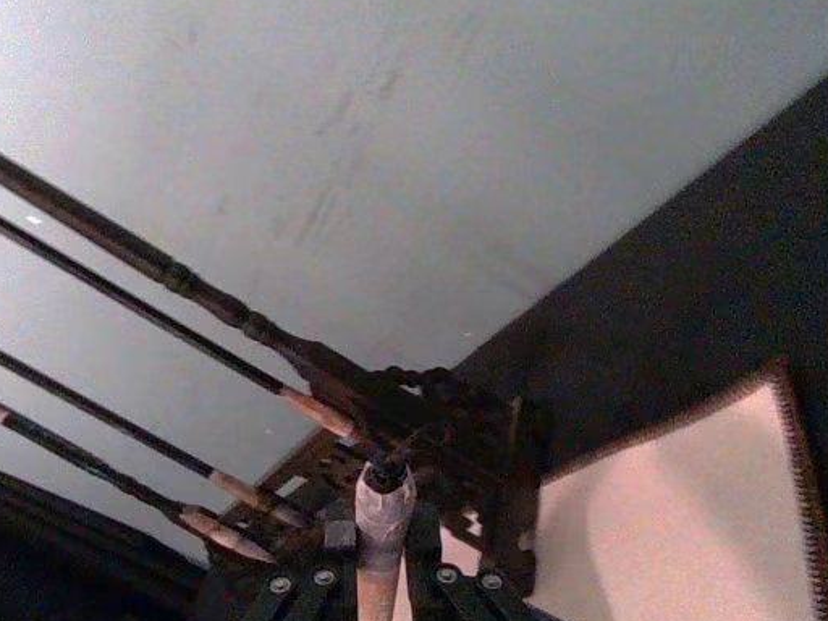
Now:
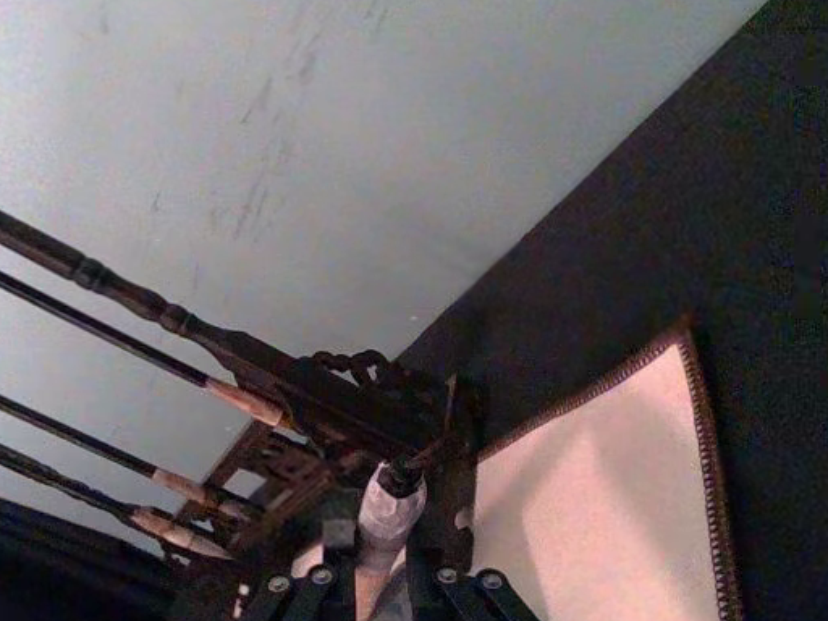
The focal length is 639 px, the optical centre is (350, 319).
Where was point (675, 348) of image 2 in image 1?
[768, 388]
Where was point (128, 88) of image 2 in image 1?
[208, 93]
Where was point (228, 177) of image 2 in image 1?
[297, 185]
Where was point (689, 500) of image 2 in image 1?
[788, 543]
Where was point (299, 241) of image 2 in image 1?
[362, 252]
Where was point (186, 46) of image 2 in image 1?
[270, 56]
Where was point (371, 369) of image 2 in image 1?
[439, 386]
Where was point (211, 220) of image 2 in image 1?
[275, 226]
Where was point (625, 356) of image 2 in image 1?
[708, 390]
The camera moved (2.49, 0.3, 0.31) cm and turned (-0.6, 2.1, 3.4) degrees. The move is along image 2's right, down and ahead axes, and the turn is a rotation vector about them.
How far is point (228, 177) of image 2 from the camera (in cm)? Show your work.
In image 1: (297, 185)
Lens distortion: small
Without the rotation = (297, 185) rotated by (0.6, -2.1, -3.4) degrees = (265, 182)
Parallax in x = 265 − 228 = 37 px
Pixels from centre = 265 − 350 = -85 px
Depth = (focal length × move right − pixels from centre × move ahead) ÷ parallax = (639 × 2.49 − (-85) × 0.31) ÷ 37 = (1591.11 − (-26.35)) ÷ 37 = 1617.46 ÷ 37 = 43.7 cm
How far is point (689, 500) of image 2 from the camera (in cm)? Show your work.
In image 1: (788, 543)
Lens distortion: small
Without the rotation = (788, 543) rotated by (0.6, -2.1, -3.4) degrees = (765, 505)
Parallax in x = 765 − 689 = 76 px
Pixels from centre = 765 − 350 = 415 px
Depth = (focal length × move right − pixels from centre × move ahead) ÷ parallax = (639 × 2.49 − 415 × 0.31) ÷ 76 = (1591.11 − 128.65) ÷ 76 = 1462.46 ÷ 76 = 19.2 cm
